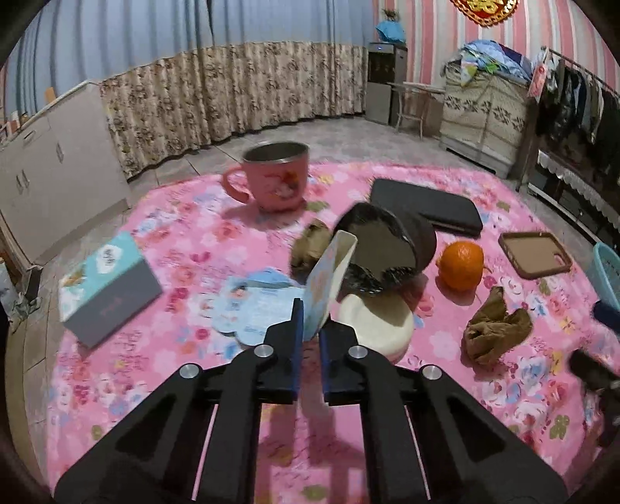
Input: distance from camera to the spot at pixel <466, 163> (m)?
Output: approximately 1.665 m
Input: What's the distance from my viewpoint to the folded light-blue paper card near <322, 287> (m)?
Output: approximately 0.111 m
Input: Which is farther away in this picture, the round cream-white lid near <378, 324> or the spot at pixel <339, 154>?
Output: the spot at pixel <339, 154>
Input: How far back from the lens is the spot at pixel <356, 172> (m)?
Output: approximately 0.354 m
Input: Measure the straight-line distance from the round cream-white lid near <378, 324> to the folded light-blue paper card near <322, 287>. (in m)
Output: approximately 0.069 m
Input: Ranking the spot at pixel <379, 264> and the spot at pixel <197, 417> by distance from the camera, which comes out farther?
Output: the spot at pixel <379, 264>
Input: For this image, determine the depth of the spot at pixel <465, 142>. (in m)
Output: approximately 1.636 m
